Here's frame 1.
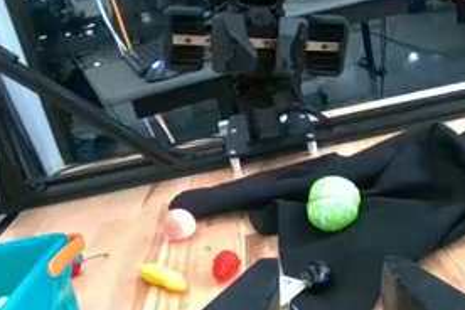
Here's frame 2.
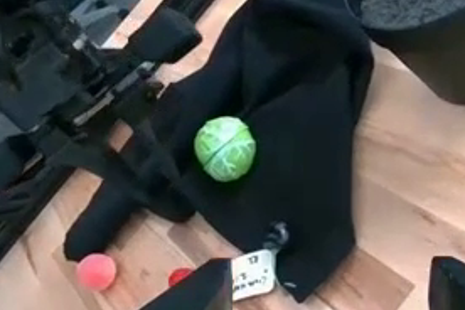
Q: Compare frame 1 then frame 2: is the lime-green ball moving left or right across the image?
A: left
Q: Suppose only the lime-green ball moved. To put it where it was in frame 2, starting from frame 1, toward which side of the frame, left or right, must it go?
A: left
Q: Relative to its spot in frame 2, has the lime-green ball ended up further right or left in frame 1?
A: right
